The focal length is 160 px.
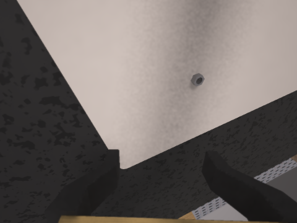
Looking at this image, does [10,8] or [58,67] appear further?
[58,67]

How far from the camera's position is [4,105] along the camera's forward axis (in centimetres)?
13.0

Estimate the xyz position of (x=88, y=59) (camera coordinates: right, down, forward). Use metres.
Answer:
(-0.055, -0.047, 0.136)

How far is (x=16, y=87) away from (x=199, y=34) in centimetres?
18.2

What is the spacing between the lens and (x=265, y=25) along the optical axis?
19.5 centimetres

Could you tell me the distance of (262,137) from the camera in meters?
0.37

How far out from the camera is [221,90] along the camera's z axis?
22.8cm

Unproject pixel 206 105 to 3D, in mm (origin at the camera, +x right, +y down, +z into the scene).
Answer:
(82, -7, 235)

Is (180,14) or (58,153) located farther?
(58,153)

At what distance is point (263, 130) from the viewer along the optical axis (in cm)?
35.2

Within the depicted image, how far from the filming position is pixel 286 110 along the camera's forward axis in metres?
0.34

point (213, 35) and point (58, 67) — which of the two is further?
point (213, 35)

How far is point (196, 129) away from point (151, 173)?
114 millimetres

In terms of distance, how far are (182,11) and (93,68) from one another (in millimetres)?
97

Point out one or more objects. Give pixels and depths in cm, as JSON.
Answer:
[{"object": "nut", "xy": [199, 80], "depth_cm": 19.8}]

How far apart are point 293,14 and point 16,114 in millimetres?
323

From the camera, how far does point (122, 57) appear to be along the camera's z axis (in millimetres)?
148

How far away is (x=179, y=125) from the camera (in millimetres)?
237
